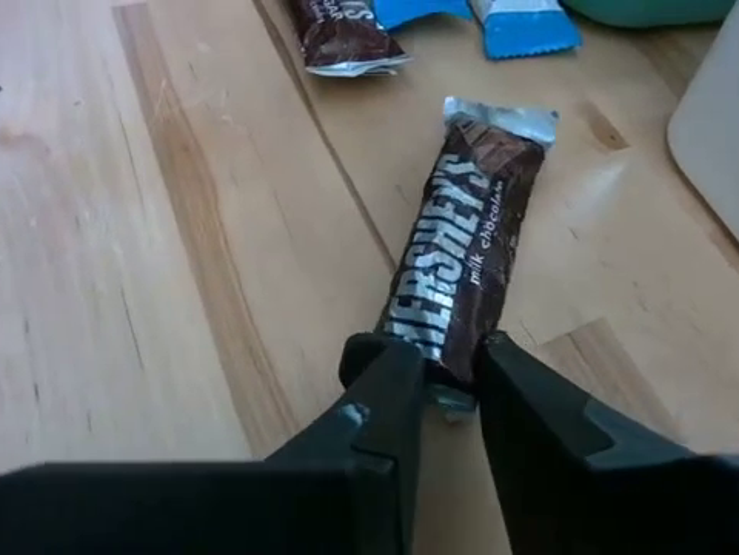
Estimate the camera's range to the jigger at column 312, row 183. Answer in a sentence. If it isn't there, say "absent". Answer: absent
How far is the dark chocolate bar at column 451, row 264 from where the picture was taken? Answer in a sentence. If it isn't there, say "absent". Answer: It's roughly 10.8 centimeters from the lens.
Depth of the point at column 490, row 148 from the viewer? Answer in a sentence. Answer: It's about 12.2 centimeters away.
